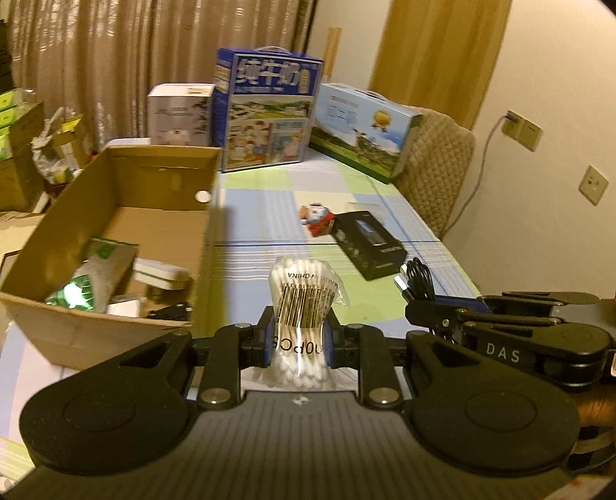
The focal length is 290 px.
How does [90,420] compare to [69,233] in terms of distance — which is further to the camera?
[69,233]

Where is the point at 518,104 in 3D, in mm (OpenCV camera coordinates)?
(777, -499, 713)

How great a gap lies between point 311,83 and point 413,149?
1.519 ft

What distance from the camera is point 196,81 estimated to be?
131.9 centimetres

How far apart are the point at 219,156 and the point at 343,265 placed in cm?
26.9

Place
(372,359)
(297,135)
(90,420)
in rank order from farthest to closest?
(297,135)
(372,359)
(90,420)

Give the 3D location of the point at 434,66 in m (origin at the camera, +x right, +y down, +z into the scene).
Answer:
(0.444, -0.591, 0.749)

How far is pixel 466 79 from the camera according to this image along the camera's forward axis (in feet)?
2.61

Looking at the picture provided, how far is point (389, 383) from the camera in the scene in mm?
64

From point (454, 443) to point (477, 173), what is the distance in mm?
1182

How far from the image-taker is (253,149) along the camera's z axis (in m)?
0.64

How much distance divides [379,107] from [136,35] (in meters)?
1.34

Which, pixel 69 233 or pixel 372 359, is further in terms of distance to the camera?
pixel 69 233

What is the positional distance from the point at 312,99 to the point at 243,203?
306mm

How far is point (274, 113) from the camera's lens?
60.0 centimetres

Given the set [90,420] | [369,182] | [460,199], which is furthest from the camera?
[460,199]

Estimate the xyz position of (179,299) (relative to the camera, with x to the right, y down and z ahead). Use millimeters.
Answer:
(-162, 75, 356)

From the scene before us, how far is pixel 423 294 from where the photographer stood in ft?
0.65

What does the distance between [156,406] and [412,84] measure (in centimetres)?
100.5

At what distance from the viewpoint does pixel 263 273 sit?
1.417 feet

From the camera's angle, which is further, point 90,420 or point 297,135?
point 297,135

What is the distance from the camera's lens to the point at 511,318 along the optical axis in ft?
0.41

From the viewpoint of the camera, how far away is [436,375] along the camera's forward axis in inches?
2.48
